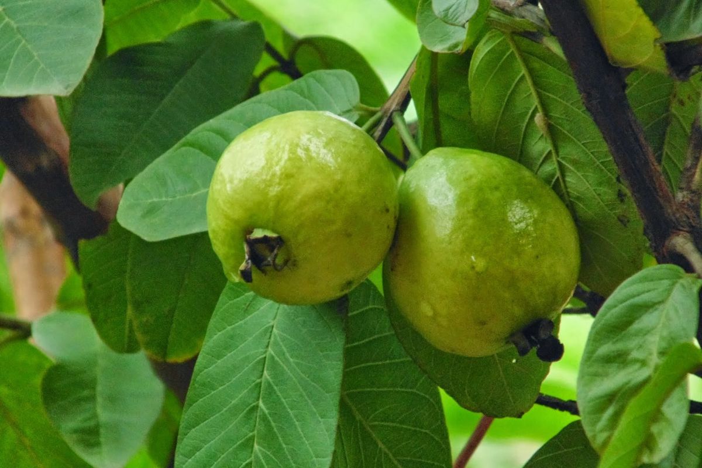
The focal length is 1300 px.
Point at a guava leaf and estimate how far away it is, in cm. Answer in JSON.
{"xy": [557, 150], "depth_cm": 43.7}
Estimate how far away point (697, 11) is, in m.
0.388
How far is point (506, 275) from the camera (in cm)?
38.8
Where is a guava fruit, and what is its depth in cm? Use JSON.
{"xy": [480, 253], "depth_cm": 38.9}
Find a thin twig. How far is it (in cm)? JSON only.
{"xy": [395, 102], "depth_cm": 45.1}
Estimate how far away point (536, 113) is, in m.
0.442
